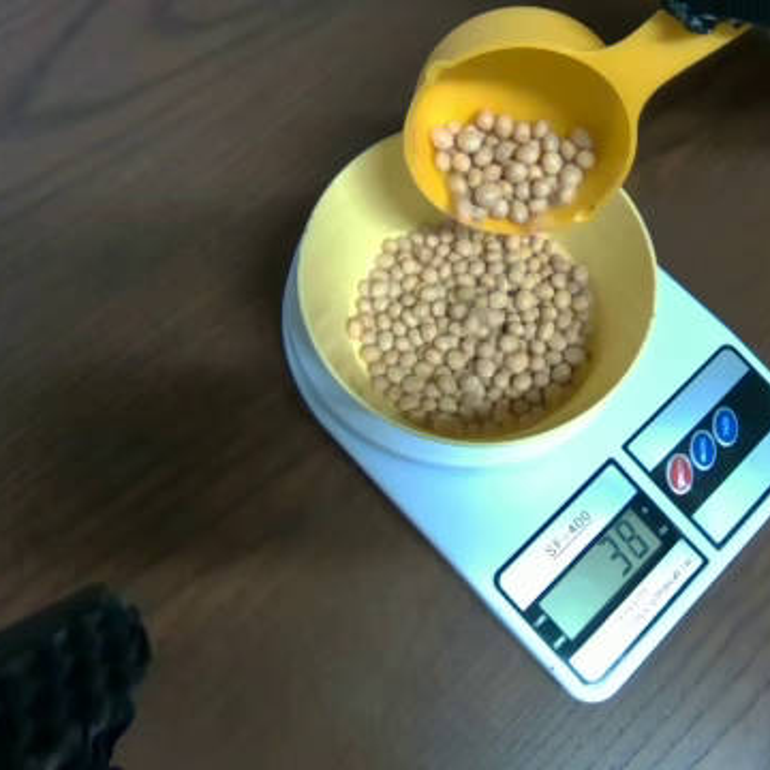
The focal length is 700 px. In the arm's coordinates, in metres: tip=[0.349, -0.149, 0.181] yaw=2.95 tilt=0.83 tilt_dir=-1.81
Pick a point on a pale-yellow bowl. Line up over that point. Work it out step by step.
Pale-yellow bowl: pixel (328, 300)
Spot straight below the gripper: (448, 649)
Offset right in the image ~ -0.046 m
Offset up in the image ~ 0.116 m
Image right, in the arm's axes = (cos(yaw), sin(yaw)) = (cos(2.95), sin(2.95)) = (-0.982, 0.190)
Image up, in the arm's axes = (-sin(yaw), cos(yaw)) = (-0.190, -0.982)
Move = offset right * image right + offset up * image up = -0.046 * (-0.982, 0.190) + 0.116 * (-0.190, -0.982) = (0.023, -0.123) m
New position = tip + move = (0.349, -0.149) + (0.023, -0.123) = (0.372, -0.272) m
Length of the move = sqrt(0.023**2 + (-0.123)**2) = 0.125 m
Lined up already (within 0.02 m)? 0.125 >= 0.02, so no
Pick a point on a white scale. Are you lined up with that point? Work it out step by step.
White scale: pixel (490, 516)
Spot straight below the gripper: (448, 649)
Offset right in the image ~ 0.015 m
Offset up in the image ~ 0.048 m
Image right, in the arm's axes = (cos(yaw), sin(yaw)) = (cos(2.95), sin(2.95)) = (-0.982, 0.190)
Image up, in the arm's axes = (-sin(yaw), cos(yaw)) = (-0.190, -0.982)
Move = offset right * image right + offset up * image up = 0.015 * (-0.982, 0.190) + 0.048 * (-0.190, -0.982) = (-0.024, -0.044) m
New position = tip + move = (0.349, -0.149) + (-0.024, -0.044) = (0.325, -0.193) m
Length of the move = sqrt((-0.024)**2 + (-0.044)**2) = 0.050 m
Lined up (within 0.02 m)? 0.050 >= 0.02, so no
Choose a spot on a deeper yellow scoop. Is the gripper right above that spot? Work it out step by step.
Deeper yellow scoop: pixel (512, 63)
Spot straight below the gripper: (448, 649)
Offset right in the image ~ 0.012 m
Offset up in the image ~ 0.144 m
Image right, in the arm's axes = (cos(yaw), sin(yaw)) = (cos(2.95), sin(2.95)) = (-0.982, 0.190)
Image up, in the arm's axes = (-sin(yaw), cos(yaw)) = (-0.190, -0.982)
Move = offset right * image right + offset up * image up = 0.012 * (-0.982, 0.190) + 0.144 * (-0.190, -0.982) = (-0.039, -0.139) m
New position = tip + move = (0.349, -0.149) + (-0.039, -0.139) = (0.310, -0.288) m
Length of the move = sqrt((-0.039)**2 + (-0.139)**2) = 0.144 m
Lined up (within 0.02 m)? 0.144 >= 0.02, so no
